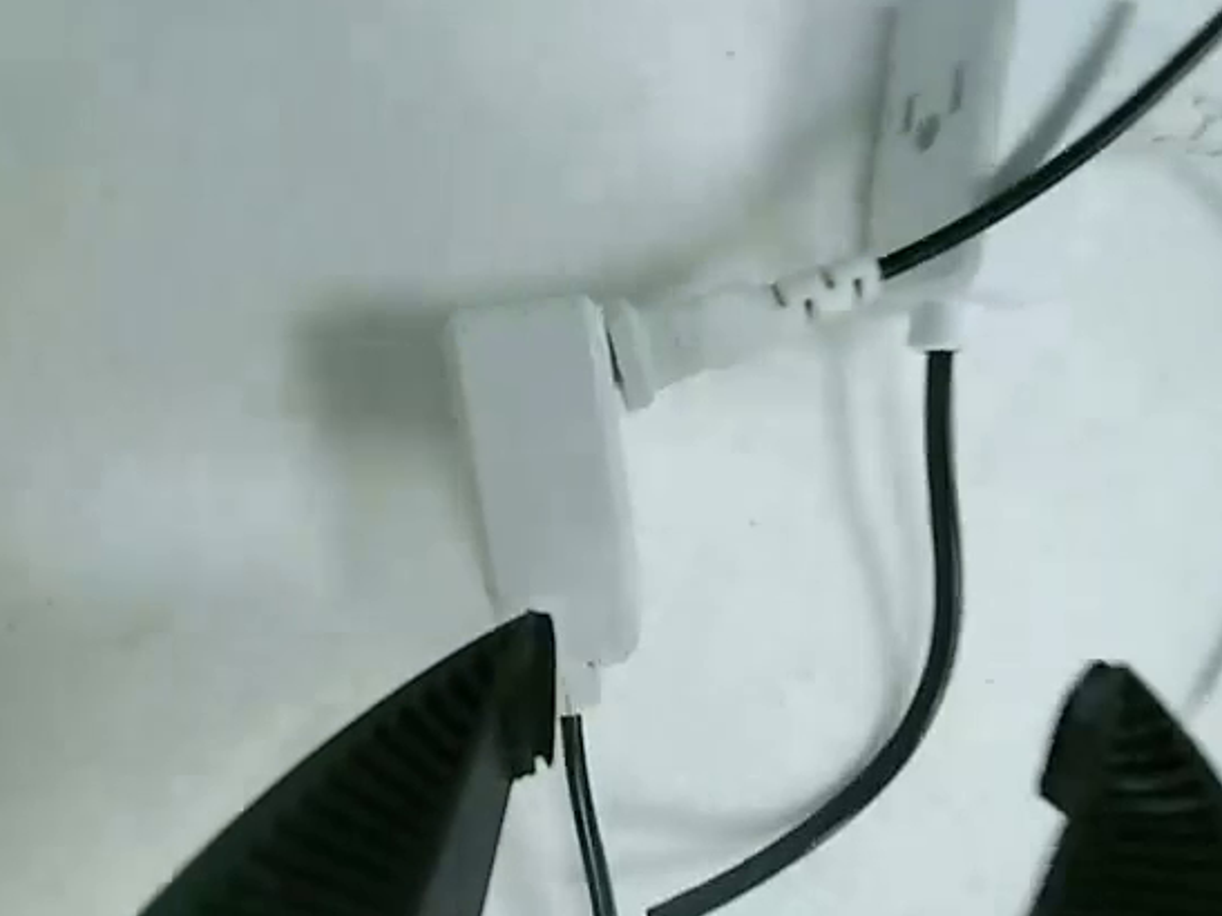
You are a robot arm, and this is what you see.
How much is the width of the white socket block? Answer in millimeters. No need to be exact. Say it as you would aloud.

Twenty-five millimetres.

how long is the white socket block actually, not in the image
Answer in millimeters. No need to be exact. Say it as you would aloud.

Sixty-six millimetres.

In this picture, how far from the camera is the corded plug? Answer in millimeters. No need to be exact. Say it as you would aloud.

One hundred sixty-five millimetres.

